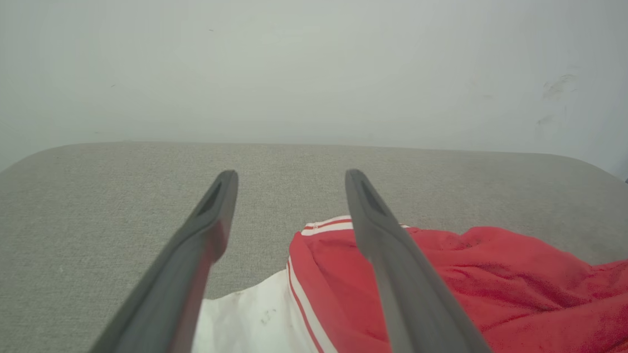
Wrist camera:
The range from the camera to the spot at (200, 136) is 61.3 cm.
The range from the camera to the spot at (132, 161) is 38.6 cm.
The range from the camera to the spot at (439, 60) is 59.9 cm.
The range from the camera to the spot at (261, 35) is 51.5 cm.
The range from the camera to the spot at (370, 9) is 51.9 cm.
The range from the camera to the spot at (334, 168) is 41.8 cm.
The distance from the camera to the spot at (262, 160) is 41.7 cm.
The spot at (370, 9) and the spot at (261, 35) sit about 22.1 cm from each other.
